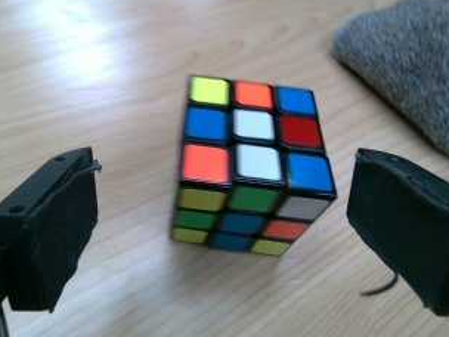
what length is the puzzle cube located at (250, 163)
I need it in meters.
0.075 m
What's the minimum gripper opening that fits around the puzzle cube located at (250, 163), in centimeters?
4.9 cm
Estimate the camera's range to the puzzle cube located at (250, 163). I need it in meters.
0.112 m
